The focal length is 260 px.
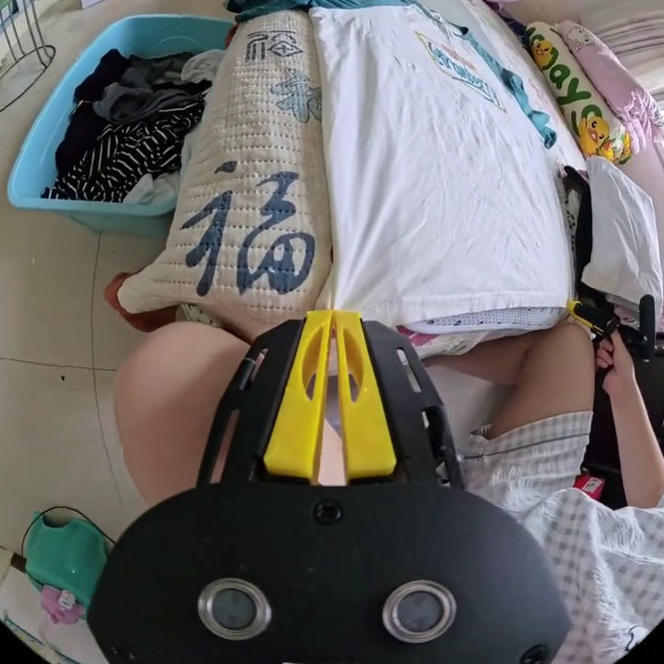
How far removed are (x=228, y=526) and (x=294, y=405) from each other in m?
0.04

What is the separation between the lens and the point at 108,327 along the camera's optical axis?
19.87 inches

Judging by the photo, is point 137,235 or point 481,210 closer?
point 481,210

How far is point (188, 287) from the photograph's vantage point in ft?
0.58

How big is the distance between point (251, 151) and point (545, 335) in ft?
1.96

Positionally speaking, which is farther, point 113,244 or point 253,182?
point 113,244

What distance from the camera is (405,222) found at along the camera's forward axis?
210mm

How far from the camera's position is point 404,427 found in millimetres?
72

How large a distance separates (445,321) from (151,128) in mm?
633

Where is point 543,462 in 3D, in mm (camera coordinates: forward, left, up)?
(294, -323, -209)

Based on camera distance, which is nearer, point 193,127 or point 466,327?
point 466,327

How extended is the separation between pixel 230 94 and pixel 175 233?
0.15 metres

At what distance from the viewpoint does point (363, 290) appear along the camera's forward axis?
0.658 feet

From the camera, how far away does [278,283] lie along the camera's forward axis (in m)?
0.18

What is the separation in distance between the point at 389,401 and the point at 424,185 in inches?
8.99

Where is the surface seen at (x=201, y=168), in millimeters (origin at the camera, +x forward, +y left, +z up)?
(177, 112, 136)

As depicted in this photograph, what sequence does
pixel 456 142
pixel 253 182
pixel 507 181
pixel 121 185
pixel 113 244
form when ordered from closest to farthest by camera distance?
pixel 253 182
pixel 456 142
pixel 507 181
pixel 121 185
pixel 113 244

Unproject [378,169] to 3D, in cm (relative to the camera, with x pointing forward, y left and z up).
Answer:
(19.8, -4.1, 14.2)

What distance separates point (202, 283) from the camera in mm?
174

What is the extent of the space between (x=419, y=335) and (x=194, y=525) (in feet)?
0.86

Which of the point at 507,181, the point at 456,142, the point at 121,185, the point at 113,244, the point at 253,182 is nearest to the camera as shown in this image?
the point at 253,182

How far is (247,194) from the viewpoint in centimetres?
16.8

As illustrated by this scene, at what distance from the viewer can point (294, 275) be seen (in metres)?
0.18
